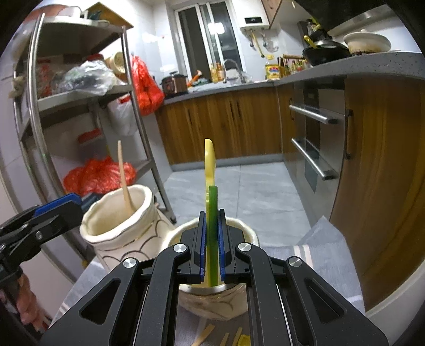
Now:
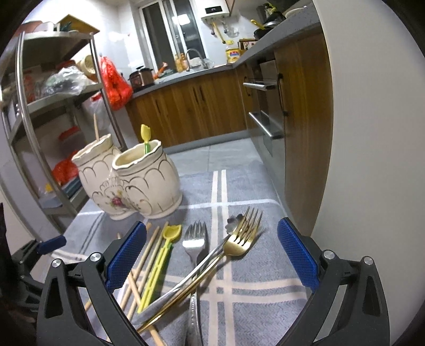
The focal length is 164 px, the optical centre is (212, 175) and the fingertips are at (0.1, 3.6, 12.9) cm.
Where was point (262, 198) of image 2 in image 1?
[351, 296]
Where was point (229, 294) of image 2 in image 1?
out of view
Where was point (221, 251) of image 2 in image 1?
out of view
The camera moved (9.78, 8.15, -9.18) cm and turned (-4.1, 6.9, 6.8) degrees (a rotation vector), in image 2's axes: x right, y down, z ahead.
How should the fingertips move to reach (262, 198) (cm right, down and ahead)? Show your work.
Match in image 1: (351, 296)
Lens distortion: too large to triangulate
Depth ≈ 21.8 cm
Right of the camera ≈ 6.8 cm
Down from the camera ≈ 3.2 cm
From the fingertips = (right, down, depth) - fingertips = (6.8, 3.2, 21.8) - (0.1, 3.6, 12.9) = (6.7, -0.4, 8.9) cm
Between the fingers? no
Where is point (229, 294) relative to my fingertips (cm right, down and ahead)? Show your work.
Match in image 1: out of view, so can't triangulate
Depth ≈ 12.0 cm
Right of the camera ≈ 1.5 cm
Down from the camera ≈ 10.8 cm
From the fingertips = (right, down, depth) - fingertips = (1.5, 10.8, 12.0) - (0.1, 3.6, 12.9) = (1.4, 7.2, -0.9) cm
Between the fingers? no
